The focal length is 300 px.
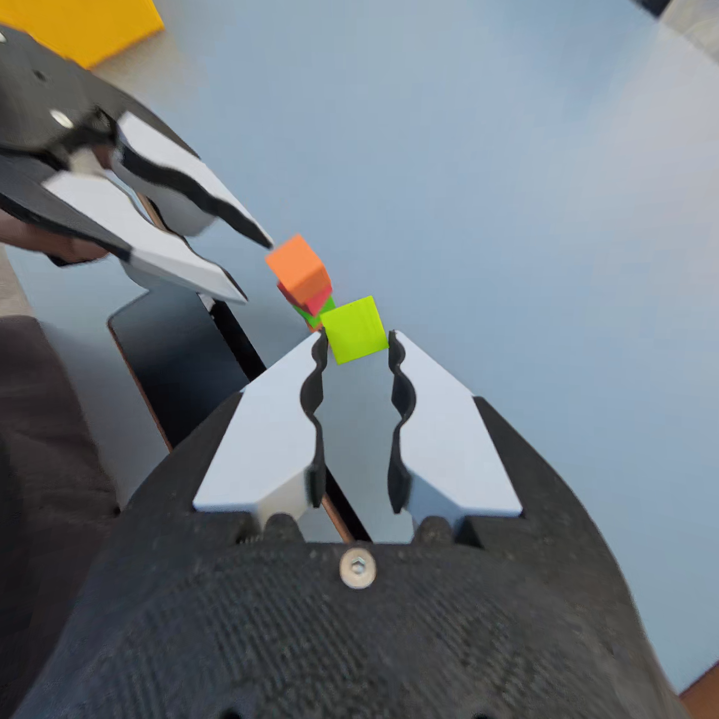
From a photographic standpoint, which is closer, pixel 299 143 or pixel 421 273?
pixel 421 273

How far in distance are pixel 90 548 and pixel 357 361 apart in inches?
9.68

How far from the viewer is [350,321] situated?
13.9 centimetres

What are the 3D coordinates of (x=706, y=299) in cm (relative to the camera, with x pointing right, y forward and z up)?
(32.0, 27.8, 5.5)

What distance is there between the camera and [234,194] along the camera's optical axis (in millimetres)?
337

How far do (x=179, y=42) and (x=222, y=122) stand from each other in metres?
0.15

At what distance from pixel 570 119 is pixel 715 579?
17.40 inches

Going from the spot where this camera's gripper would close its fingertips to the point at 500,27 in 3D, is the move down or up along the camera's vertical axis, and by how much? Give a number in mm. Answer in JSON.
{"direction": "up", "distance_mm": 379}

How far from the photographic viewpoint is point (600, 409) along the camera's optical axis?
26.5 centimetres

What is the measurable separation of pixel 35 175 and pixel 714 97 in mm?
587

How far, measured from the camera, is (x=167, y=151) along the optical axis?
18.4 centimetres

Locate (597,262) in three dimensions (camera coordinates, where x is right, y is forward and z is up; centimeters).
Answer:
(23.1, 29.2, 9.4)

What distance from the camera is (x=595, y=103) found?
0.33 metres

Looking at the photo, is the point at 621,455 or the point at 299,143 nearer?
the point at 621,455

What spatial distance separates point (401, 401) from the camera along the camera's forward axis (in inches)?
4.17

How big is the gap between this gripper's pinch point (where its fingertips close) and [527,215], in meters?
0.27

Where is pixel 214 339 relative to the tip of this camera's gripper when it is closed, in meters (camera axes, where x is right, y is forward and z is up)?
(-0.146, 0.151, 0.006)

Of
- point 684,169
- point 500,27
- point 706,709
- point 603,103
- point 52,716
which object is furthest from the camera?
point 500,27

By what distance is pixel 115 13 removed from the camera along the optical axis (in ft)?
1.18

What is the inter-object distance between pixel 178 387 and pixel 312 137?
0.31m

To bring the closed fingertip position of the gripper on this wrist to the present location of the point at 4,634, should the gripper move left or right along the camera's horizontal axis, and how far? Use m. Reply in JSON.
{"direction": "left", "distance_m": 0.197}

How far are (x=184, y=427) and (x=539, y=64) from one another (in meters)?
0.55

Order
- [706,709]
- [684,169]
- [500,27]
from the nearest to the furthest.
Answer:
[706,709] → [684,169] → [500,27]

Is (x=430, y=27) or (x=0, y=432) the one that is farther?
(x=430, y=27)

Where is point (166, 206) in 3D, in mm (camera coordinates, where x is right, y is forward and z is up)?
(-135, 211, 107)

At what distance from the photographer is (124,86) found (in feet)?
1.25

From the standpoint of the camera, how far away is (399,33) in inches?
14.43
